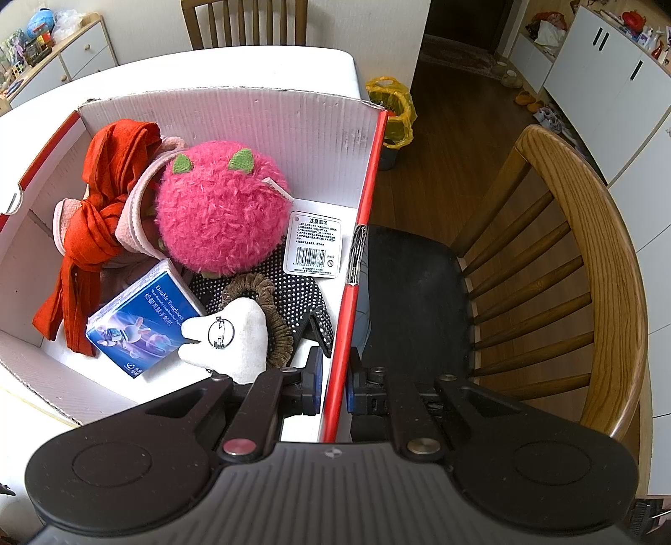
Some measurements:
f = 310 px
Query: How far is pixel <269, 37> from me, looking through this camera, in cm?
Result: 75.2cm
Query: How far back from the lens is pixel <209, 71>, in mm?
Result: 350mm
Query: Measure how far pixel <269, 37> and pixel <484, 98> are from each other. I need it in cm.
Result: 159.4cm
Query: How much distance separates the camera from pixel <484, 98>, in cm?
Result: 165.4cm
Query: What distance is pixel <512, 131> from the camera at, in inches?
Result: 59.9in
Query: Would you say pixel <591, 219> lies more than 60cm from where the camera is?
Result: no
